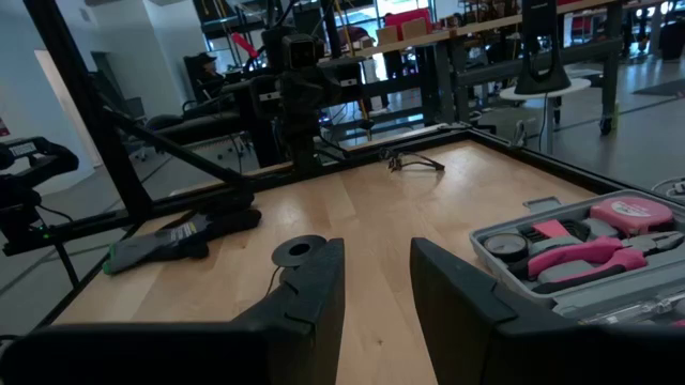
For the fingertips to meet the toolbox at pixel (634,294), what sideways, vertical and forward/back shift is required in mm? Right: 208mm; down: 110mm; forward: 126mm.
